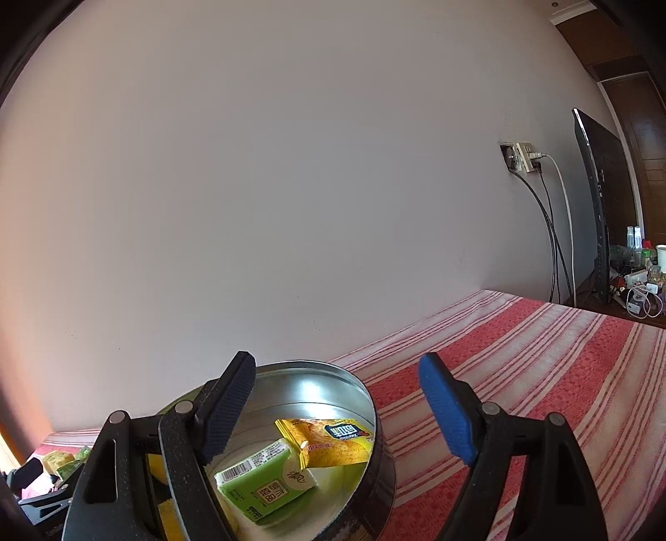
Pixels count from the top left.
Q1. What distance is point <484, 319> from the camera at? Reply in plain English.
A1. Along the camera's viewing axis, point <484, 319> is 37.3 cm out.

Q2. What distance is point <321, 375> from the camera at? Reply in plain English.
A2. Along the camera's viewing axis, point <321, 375> is 28.3 cm out.

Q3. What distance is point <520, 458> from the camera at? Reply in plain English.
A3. Along the camera's viewing axis, point <520, 458> is 13.3 cm out.

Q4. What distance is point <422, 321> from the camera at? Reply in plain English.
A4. Along the camera's viewing axis, point <422, 321> is 45.1 cm out.

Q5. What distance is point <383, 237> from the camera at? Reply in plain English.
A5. Along the camera's viewing axis, point <383, 237> is 42.2 cm out.

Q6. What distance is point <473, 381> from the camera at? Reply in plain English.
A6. Along the camera's viewing axis, point <473, 381> is 25.2 cm out.

